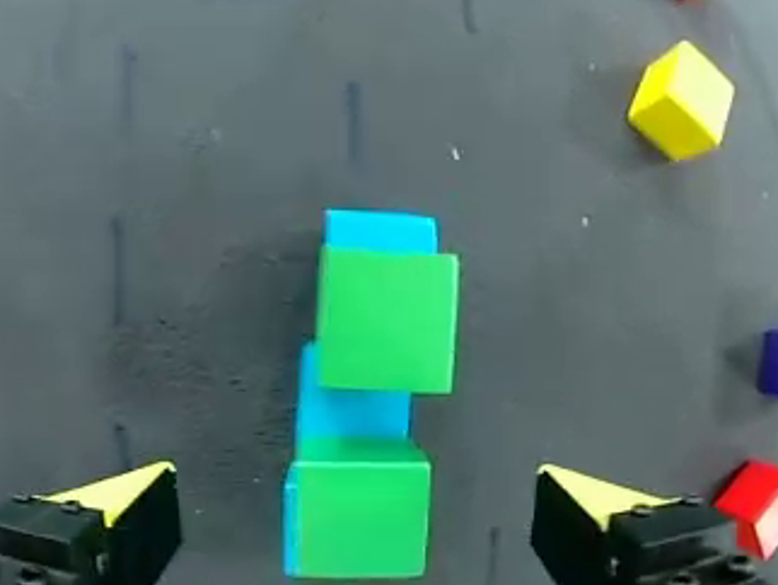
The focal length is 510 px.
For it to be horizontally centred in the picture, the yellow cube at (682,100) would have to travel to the left.
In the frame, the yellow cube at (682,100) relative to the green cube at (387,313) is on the right.
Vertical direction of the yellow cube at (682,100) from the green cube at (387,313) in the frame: up
